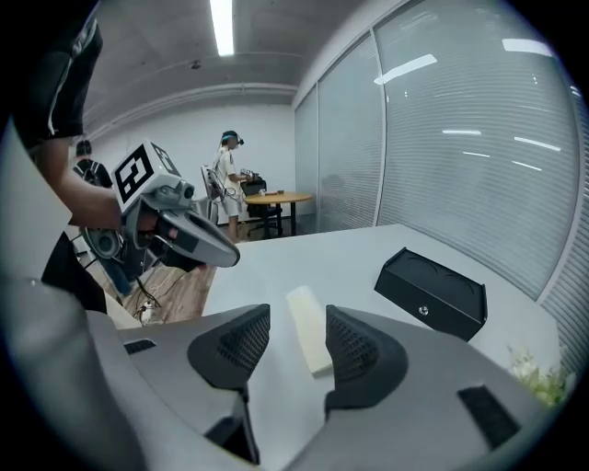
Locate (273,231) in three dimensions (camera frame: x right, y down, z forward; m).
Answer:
(-0.432, -0.109, 2.687)

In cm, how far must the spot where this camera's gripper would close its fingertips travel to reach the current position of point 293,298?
19.9

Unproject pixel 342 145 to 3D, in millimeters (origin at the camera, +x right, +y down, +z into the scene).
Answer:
(484, -945, 1255)

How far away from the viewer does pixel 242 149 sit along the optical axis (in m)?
2.483

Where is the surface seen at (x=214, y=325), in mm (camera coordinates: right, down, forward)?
(-48, 52, 67)

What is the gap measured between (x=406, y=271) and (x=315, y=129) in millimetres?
2184

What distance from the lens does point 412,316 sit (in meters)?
0.230

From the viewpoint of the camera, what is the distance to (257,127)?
236.7 cm

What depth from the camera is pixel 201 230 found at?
0.148 metres

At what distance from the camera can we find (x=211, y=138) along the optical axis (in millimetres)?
2264

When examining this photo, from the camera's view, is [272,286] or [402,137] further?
[402,137]

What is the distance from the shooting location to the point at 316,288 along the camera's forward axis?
34.3 cm

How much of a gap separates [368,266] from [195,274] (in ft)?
6.330

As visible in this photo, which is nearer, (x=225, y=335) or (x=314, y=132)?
(x=225, y=335)

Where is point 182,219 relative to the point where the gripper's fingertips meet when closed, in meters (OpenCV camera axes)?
(-0.125, -0.074, 0.029)

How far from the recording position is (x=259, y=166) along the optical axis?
267.3cm

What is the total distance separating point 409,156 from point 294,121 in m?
2.713

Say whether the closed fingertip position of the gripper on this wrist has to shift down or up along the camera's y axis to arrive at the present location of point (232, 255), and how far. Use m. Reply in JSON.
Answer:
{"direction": "up", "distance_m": 0.031}

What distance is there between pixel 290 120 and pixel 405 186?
280.4 centimetres

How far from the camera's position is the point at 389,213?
891 mm

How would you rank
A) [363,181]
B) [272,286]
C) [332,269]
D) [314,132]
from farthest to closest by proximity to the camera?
[314,132], [363,181], [332,269], [272,286]

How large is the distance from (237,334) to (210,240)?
11.3 centimetres

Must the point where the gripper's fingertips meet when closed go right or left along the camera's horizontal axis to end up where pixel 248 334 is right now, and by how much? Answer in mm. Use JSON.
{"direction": "left", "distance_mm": 25}

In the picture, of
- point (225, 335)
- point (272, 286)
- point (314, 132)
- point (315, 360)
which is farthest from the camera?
point (314, 132)

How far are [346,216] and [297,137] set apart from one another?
6.667 ft

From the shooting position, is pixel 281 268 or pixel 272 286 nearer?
pixel 272 286

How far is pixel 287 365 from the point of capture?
177 mm
